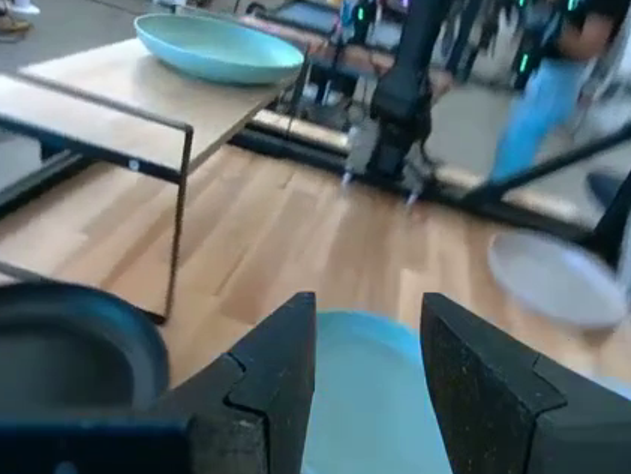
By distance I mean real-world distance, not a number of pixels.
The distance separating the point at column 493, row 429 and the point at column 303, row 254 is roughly 50 cm.
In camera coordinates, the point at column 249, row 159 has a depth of 75 cm.
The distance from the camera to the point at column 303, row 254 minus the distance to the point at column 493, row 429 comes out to 50 cm.
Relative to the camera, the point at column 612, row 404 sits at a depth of 6 cm.
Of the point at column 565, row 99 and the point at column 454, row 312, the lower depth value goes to the point at column 454, row 312.
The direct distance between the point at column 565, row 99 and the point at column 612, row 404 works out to 217 cm.
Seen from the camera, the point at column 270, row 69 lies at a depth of 56 cm.
